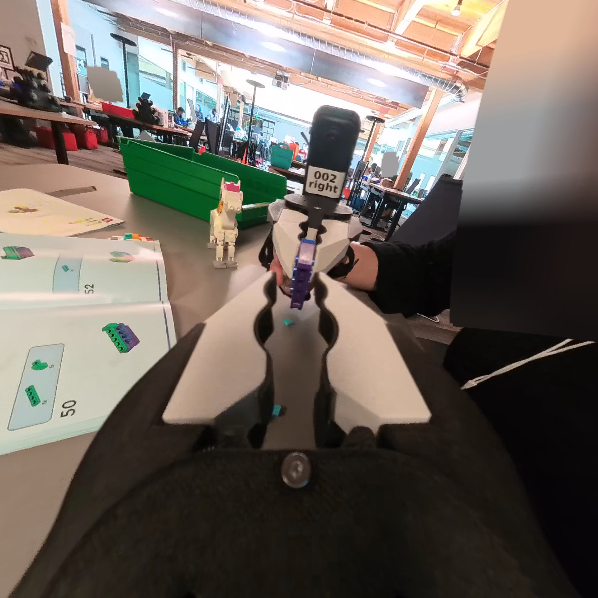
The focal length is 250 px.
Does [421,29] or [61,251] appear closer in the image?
[61,251]

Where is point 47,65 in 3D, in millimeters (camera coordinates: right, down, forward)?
(-3519, -3267, 3511)

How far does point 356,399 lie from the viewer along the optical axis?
6.8 cm

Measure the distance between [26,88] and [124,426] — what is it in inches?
146.29

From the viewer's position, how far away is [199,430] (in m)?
0.061

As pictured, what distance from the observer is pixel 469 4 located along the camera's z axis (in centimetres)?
370.6

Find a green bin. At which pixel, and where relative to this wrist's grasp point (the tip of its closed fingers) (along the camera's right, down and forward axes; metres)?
(181,174), offset (-0.221, -0.218, 0.318)

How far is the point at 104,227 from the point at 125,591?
444 millimetres

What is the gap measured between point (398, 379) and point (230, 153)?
5.688 metres

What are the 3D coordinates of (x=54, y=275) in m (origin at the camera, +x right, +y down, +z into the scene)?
(-0.213, -0.021, 0.219)

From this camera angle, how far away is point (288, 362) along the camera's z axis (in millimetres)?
229

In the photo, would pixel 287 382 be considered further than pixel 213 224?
No

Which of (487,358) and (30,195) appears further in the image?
(30,195)

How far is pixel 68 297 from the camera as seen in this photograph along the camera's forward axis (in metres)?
0.217

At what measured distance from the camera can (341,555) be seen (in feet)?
0.131

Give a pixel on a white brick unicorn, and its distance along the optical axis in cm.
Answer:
(226, 226), 33.9 cm

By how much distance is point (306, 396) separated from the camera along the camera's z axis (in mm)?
203

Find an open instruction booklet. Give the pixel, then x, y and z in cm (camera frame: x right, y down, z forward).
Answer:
(81, 323), at (-16.5, 1.9, 19.0)

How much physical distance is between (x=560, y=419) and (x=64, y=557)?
0.267 metres

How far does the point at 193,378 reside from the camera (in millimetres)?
73
